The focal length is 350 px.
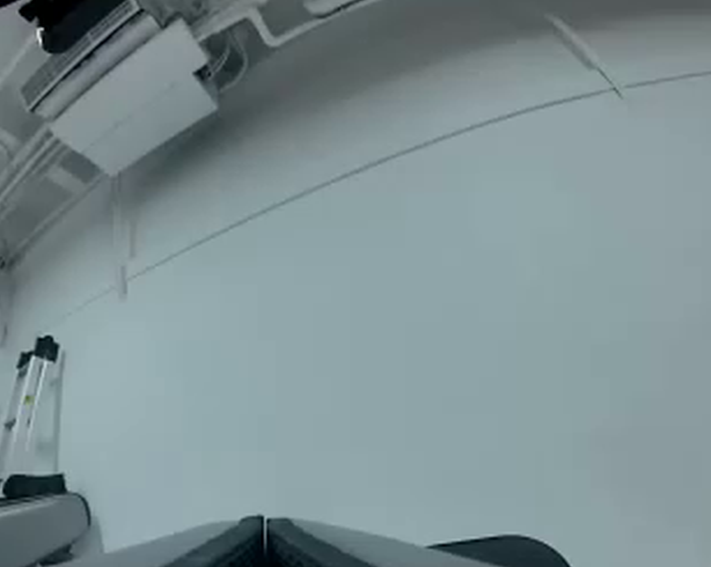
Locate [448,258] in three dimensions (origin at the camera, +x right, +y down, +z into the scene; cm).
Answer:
(30.2, -8.5, 118.0)

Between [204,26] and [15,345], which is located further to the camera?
[15,345]

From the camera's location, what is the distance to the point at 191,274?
4.853 ft

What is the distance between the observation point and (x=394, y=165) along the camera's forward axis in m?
1.375

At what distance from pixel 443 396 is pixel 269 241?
881mm

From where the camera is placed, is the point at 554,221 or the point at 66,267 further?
the point at 66,267

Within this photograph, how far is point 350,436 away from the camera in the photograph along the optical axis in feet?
3.403

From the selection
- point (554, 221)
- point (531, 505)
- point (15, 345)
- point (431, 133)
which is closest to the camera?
point (531, 505)

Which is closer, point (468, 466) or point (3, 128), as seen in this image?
point (468, 466)

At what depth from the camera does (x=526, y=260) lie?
111.1 cm

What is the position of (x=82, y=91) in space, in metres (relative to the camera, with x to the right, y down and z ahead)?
(-1.251, -1.013, 1.303)

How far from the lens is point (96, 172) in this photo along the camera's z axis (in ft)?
6.457

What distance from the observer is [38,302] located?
1.879 m

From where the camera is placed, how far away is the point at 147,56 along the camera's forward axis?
1.304 metres

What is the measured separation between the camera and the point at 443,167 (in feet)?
4.311

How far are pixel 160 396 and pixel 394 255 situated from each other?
1114mm

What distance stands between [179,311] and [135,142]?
1.017 m

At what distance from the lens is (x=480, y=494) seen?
888mm

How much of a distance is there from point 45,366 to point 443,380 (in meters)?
2.088

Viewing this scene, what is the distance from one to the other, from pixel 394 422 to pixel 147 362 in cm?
112.4

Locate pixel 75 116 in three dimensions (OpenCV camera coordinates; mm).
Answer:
(-1346, -922, 1363)

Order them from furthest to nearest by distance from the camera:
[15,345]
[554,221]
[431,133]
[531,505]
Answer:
1. [15,345]
2. [431,133]
3. [554,221]
4. [531,505]

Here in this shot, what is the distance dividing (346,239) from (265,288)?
36.1cm
